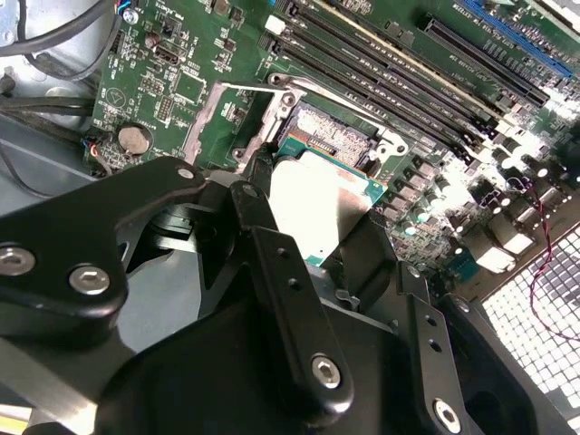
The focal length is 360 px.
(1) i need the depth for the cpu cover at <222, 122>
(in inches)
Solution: 9.2 inches
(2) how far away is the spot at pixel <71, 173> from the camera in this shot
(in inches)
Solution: 9.7 inches
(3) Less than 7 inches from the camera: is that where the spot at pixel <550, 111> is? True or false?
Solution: false
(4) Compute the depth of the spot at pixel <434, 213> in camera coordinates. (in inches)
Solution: 10.6 inches
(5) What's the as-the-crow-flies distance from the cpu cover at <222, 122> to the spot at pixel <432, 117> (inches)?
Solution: 5.3 inches
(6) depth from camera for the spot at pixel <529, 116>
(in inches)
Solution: 8.9 inches
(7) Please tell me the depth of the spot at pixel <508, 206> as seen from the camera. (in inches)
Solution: 10.3 inches
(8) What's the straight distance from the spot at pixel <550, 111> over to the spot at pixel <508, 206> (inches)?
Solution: 2.7 inches
